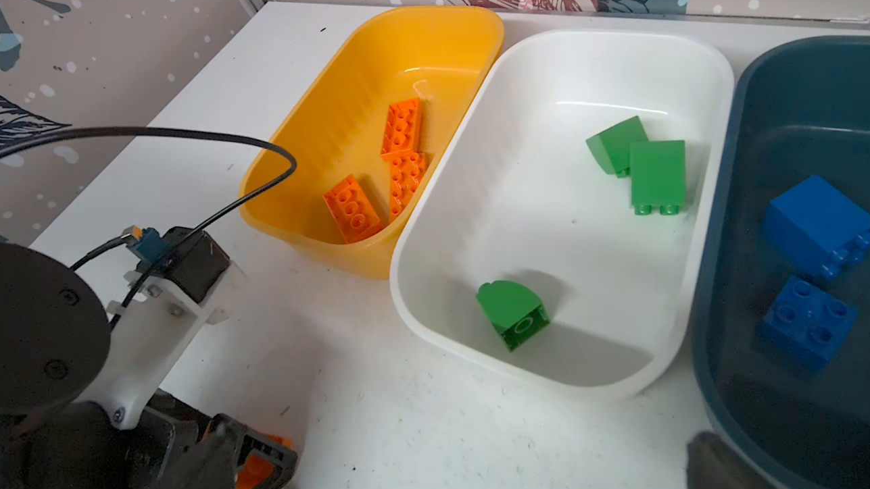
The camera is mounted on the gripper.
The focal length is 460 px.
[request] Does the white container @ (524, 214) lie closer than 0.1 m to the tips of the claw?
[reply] No
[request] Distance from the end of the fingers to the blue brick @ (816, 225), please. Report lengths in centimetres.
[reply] Estimated at 24.7 cm.
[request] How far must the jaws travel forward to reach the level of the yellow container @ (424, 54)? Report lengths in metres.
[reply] Roughly 0.412 m.
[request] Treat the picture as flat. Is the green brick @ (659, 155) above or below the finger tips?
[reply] In the picture, the green brick @ (659, 155) is above the finger tips.
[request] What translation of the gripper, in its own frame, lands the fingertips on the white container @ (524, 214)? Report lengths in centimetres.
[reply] Move 5.1 cm to the right, 7.9 cm down and 23.7 cm forward.
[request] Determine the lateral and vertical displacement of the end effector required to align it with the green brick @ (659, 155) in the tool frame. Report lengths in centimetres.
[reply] The alignment correction needed for the green brick @ (659, 155) in the tool frame is 12.8 cm to the right and 2.1 cm down.
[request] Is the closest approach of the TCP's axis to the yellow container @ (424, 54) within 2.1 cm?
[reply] No
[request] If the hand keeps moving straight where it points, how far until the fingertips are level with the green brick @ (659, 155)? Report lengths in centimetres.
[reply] Around 20.4 cm forward.
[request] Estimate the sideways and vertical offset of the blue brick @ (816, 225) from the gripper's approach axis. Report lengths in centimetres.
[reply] Aligning the claw with the blue brick @ (816, 225) in the gripper's frame takes 19.4 cm to the right and 3.7 cm down.
